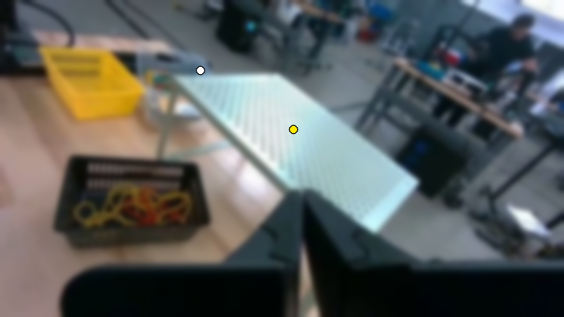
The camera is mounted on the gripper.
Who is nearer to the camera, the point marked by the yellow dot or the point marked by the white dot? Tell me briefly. I'd say the point marked by the yellow dot.
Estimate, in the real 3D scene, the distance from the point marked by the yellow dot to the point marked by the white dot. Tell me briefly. Around 37.3 cm, point to point.
